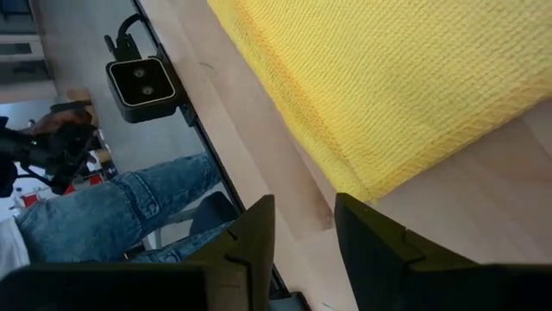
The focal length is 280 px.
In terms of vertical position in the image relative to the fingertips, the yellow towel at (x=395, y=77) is further up.
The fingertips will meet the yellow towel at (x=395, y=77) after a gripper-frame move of 0.034 m right, 0.047 m up and 0.014 m forward.
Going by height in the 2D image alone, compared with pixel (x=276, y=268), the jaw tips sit higher.
